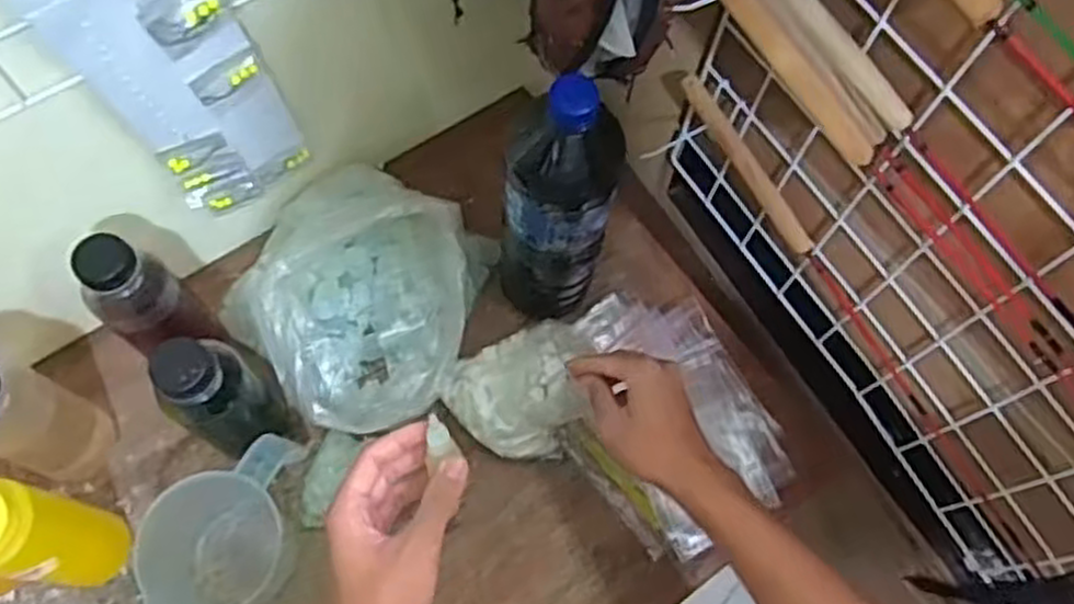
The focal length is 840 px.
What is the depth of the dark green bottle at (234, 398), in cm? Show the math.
Edges: (163, 341), (291, 439)
Physical size ≈ 12.3 cm
Apparent size = √((291 − 163)² + (439 − 341)²) = 161 px
Distance = focal length × physical size / apparent size = 840 × 12.3 / 161 = 64.2 cm
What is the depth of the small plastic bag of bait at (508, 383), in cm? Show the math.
Edges: (440, 399), (586, 399)
Physical size ≈ 12.4 cm
Apparent size = 586 − 440 = 146 px
Distance = focal length × physical size / apparent size = 840 × 12.4 / 146 = 71.3 cm
